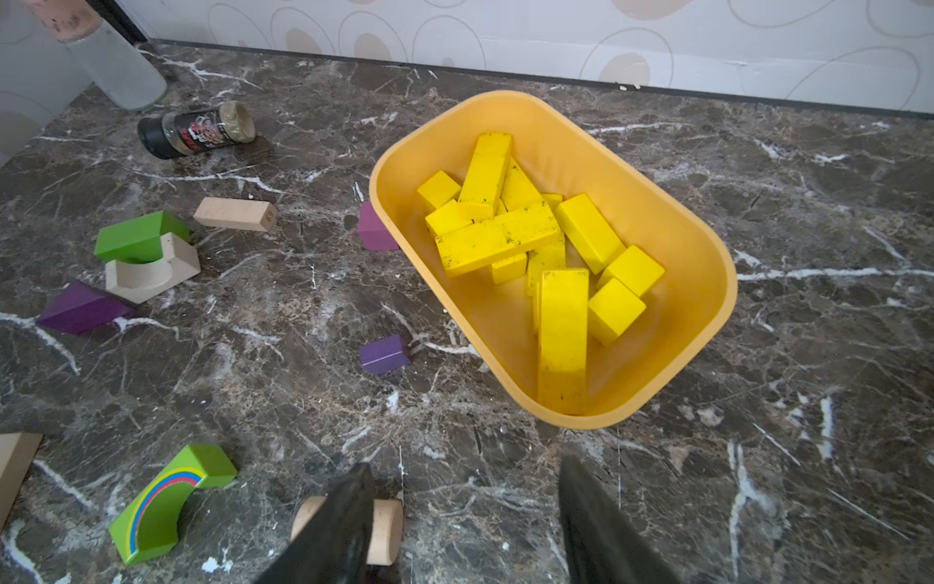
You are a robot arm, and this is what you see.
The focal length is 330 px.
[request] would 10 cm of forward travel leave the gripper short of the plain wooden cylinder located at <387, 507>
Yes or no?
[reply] No.
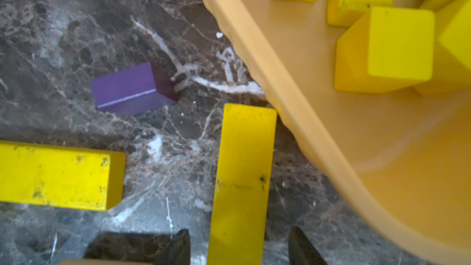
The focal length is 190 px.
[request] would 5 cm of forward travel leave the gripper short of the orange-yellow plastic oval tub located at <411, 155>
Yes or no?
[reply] No.
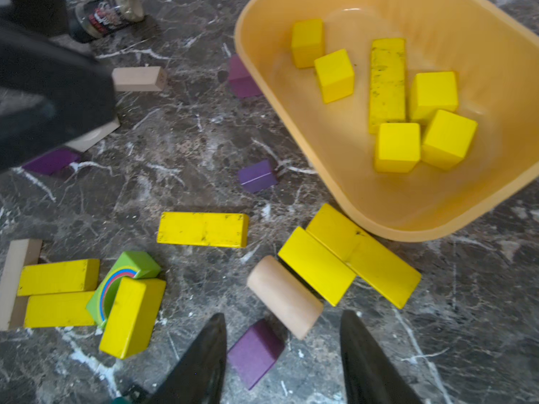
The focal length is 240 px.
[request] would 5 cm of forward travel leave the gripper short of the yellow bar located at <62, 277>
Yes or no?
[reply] Yes.
